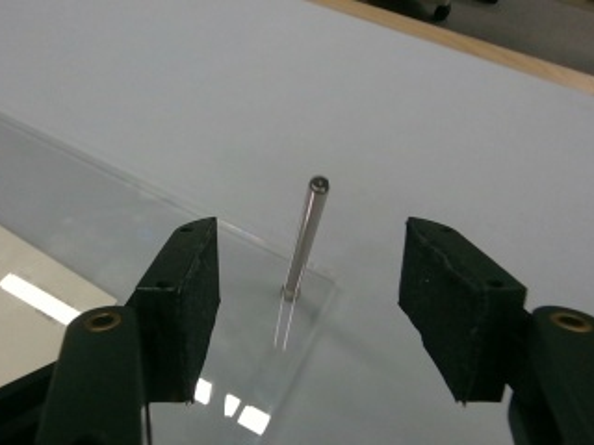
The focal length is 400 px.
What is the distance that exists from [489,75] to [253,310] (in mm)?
236

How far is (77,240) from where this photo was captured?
16.5 cm

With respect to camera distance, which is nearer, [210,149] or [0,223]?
[0,223]

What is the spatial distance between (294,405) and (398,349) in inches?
1.79

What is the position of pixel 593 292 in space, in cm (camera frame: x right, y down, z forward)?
(13.1, 3.1, 18.4)

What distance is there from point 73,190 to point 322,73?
6.46 inches

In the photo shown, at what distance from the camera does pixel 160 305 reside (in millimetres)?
69

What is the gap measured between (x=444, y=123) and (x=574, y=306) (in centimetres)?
12.0

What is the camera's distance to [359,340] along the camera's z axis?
0.155 metres

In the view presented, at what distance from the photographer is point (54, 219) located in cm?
17.0

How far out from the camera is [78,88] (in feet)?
0.734

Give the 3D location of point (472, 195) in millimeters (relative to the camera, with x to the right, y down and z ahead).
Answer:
(89, -14, 210)

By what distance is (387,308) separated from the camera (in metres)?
0.165

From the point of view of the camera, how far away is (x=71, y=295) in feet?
0.490

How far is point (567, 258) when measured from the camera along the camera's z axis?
0.635 ft

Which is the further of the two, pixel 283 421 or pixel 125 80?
pixel 125 80

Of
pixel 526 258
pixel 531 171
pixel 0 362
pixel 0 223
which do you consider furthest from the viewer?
pixel 531 171
